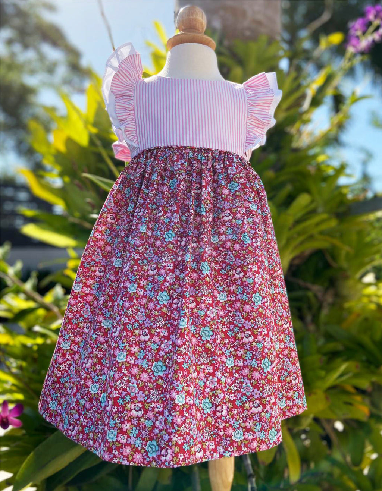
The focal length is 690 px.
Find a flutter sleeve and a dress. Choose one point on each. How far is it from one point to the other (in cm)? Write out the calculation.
Flutter sleeve: at (122, 97), depth ≈ 109.1 cm
Dress: at (179, 284), depth ≈ 99.8 cm
Gap across the image ≈ 30.5 cm
Depth gap = 109.1 - 99.8 = 9.3 cm
Total distance = sqrt(gap across the image^2 + depth gap^2) = sqrt(30.5^2 + 9.3^2) = 31.9 cm
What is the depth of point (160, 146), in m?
1.083
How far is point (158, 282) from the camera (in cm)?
99.6
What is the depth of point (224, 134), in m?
1.088
